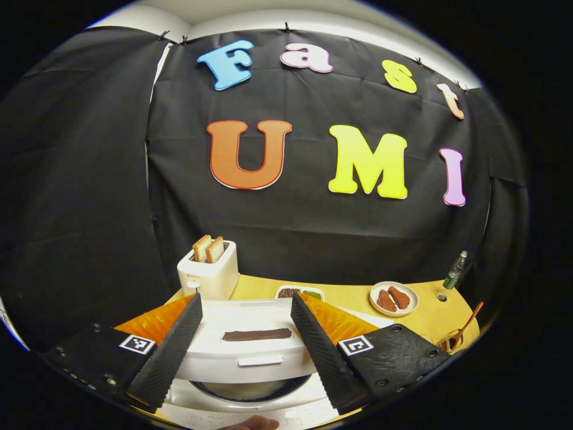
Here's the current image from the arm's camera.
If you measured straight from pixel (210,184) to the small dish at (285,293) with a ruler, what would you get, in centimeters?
50.9 cm
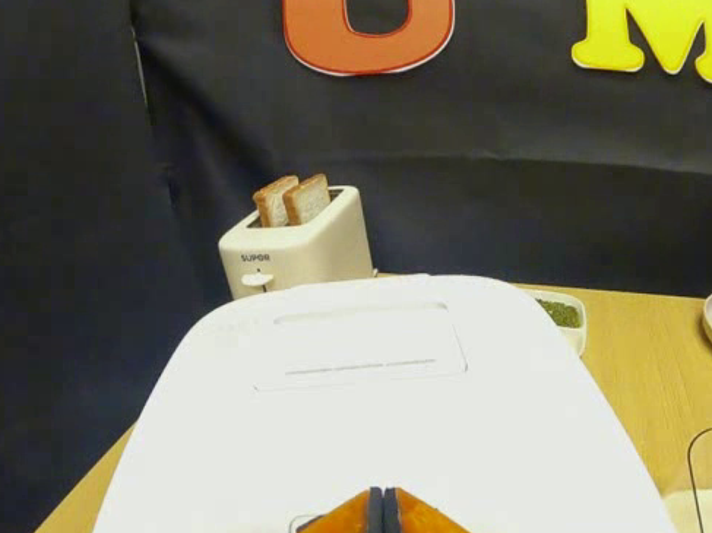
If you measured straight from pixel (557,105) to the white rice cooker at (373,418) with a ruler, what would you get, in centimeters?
61.9 cm
